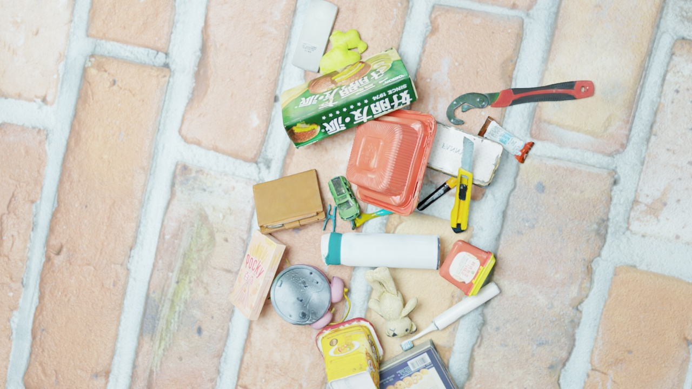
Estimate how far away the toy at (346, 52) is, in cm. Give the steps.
Edge pixels: (356, 30), (321, 74)
Physical span across the line of sight ≈ 10.7 cm
Span in the image = sqrt((356 - 321)^2 + (74 - 30)^2) = 56 px
Focal length ≈ 500 px
Distance = focal length * physical span / span in the image = 500 * 10.7 / 56 = 95.5 cm
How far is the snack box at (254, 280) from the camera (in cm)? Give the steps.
Edge pixels: (270, 236), (241, 313)
Physical span across the line of sight ≈ 16.1 cm
Span in the image = sqrt((270 - 241)^2 + (313 - 236)^2) = 82 px
Distance = focal length * physical span / span in the image = 500 * 16.1 / 82 = 98.2 cm
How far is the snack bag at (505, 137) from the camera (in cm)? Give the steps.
Edge pixels: (482, 126), (528, 153)
Physical span across the line of sight ≈ 10.1 cm
Span in the image = sqrt((528 - 482)^2 + (153 - 126)^2) = 53 px
Distance = focal length * physical span / span in the image = 500 * 10.1 / 53 = 95.3 cm
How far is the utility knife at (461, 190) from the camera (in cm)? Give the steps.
Edge pixels: (468, 139), (457, 233)
Physical span across the line of sight ≈ 17.1 cm
Span in the image = sqrt((468 - 457)^2 + (233 - 139)^2) = 95 px
Distance = focal length * physical span / span in the image = 500 * 17.1 / 95 = 90.0 cm
